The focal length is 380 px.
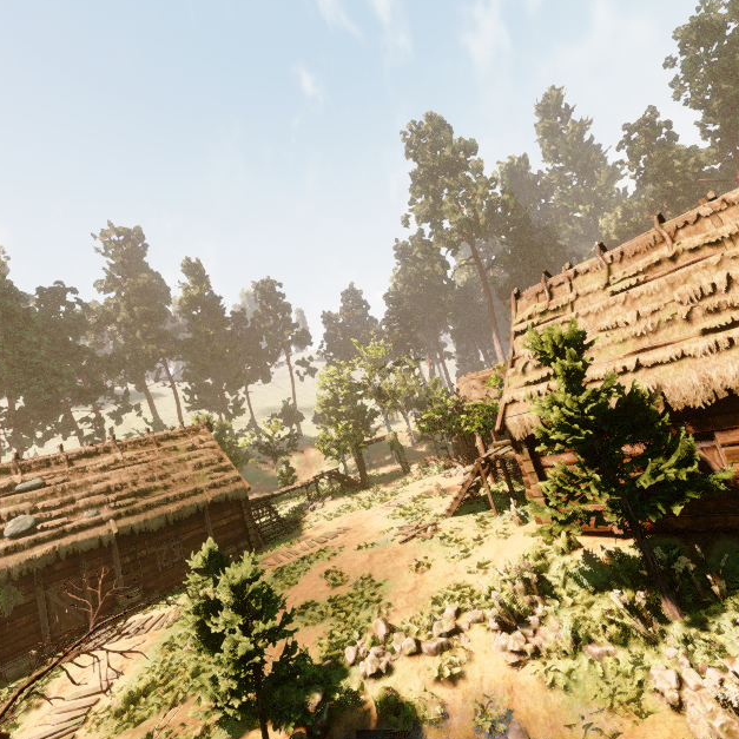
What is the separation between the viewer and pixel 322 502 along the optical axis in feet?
85.5

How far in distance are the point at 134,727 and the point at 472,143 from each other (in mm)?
74421

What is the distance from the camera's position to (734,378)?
779 cm

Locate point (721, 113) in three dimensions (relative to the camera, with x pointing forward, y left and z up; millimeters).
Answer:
(48796, -45890, 33312)

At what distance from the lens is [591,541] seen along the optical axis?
405 inches

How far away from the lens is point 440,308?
76466mm

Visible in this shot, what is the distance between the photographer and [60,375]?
39.3 m

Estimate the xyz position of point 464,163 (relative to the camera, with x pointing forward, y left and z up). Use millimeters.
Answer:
(63226, -16065, 34685)

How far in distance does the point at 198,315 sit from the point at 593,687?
66.0 metres

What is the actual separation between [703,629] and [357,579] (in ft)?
30.1

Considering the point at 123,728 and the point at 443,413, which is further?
the point at 443,413

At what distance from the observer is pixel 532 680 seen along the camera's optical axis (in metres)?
7.57

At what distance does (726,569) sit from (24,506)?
24.0 meters

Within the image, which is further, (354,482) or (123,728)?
(354,482)

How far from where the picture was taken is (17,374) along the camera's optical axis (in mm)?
37365

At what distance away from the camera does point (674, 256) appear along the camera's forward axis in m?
10.6

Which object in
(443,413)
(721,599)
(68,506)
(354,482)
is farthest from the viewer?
(354,482)

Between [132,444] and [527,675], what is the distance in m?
21.5

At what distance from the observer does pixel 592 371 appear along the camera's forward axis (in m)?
10.2

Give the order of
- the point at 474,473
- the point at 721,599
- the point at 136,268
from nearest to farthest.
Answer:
the point at 721,599 → the point at 474,473 → the point at 136,268

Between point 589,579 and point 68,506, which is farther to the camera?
point 68,506

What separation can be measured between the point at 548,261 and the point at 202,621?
64.2 metres

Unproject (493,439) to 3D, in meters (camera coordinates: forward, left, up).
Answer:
(23.03, -7.58, -4.24)
